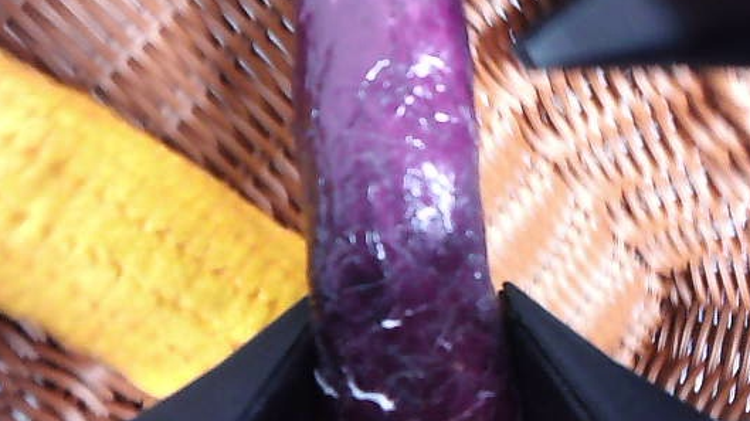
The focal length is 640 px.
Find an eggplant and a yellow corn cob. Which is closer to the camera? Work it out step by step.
Eggplant: pixel (413, 376), depth ~ 9.2 cm
Yellow corn cob: pixel (95, 237), depth ~ 16.1 cm
Comparison: 9.2 < 16.1
Closer: eggplant
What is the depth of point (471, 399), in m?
0.094
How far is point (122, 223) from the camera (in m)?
0.164
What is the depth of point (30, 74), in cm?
16.6
